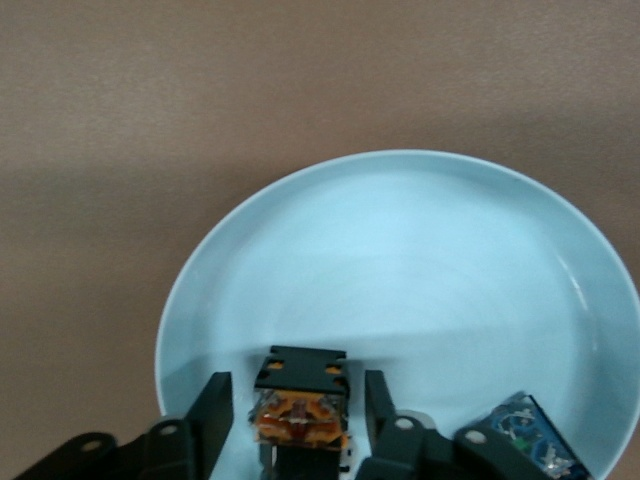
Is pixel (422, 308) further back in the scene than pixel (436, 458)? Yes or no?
Yes

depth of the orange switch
13.8 cm

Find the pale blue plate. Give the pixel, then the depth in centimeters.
(400, 270), 15.0 cm

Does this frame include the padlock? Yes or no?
No

